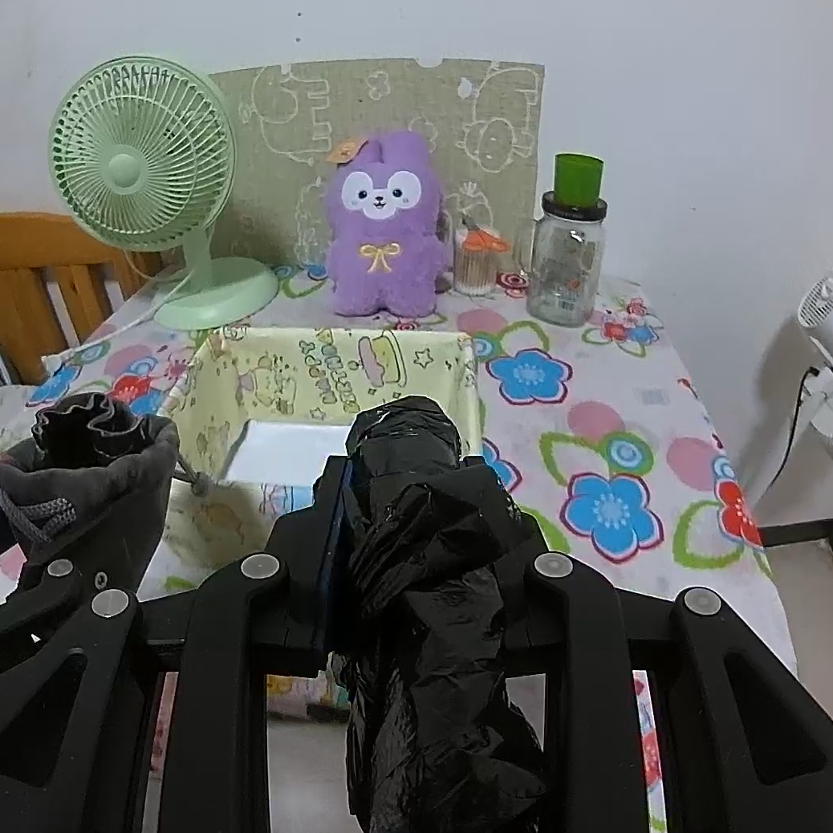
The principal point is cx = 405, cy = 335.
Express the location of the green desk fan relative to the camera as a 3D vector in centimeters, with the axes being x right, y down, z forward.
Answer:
(-25.0, -20.5, 39.2)
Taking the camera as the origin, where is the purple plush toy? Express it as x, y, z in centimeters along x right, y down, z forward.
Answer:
(-1.8, -10.0, 53.8)
